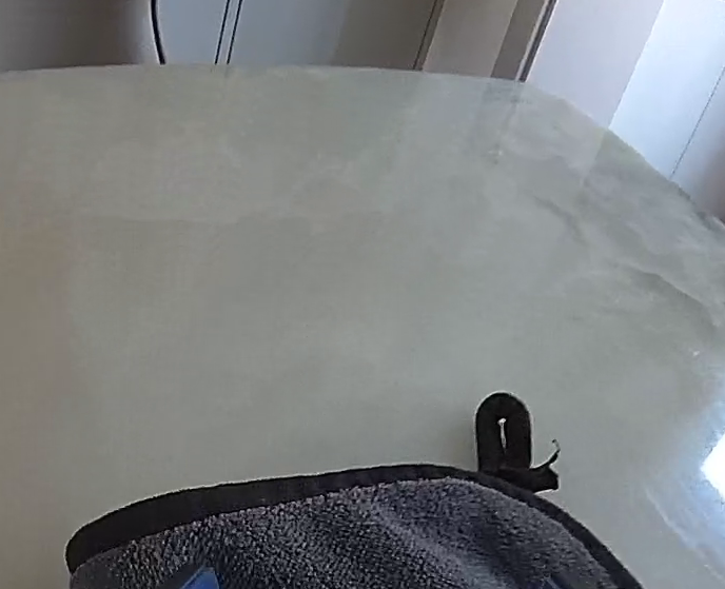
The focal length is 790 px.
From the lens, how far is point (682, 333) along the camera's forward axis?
0.360 m

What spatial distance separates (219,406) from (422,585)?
0.097m

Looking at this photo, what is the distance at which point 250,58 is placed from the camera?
1.302m

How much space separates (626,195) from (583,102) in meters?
0.949

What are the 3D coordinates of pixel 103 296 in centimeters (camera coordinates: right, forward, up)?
(-9.3, 27.4, 0.1)

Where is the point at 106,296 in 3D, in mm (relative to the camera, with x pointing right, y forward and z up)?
(-92, 274, 1)

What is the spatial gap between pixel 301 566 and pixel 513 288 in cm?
20.0

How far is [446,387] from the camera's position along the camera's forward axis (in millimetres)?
282

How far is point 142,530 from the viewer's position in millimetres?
172

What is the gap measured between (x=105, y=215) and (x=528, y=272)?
0.625 feet

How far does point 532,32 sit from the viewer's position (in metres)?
1.213

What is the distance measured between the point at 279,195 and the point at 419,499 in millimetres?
190

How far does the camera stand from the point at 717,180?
2018 mm

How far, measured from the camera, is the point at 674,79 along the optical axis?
5.495ft

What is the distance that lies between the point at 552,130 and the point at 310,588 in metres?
0.419

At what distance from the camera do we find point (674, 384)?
1.062 feet

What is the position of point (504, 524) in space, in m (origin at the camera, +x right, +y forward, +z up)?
(0.039, 0.207, -0.062)

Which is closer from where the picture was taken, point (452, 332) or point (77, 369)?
point (77, 369)

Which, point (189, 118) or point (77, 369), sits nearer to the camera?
point (77, 369)

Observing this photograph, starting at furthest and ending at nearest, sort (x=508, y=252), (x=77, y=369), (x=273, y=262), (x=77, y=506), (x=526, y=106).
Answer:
(x=526, y=106) > (x=508, y=252) > (x=273, y=262) > (x=77, y=369) > (x=77, y=506)

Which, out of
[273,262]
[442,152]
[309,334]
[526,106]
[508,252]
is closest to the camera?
[309,334]

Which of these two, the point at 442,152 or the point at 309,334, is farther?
the point at 442,152

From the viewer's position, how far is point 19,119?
0.362 meters
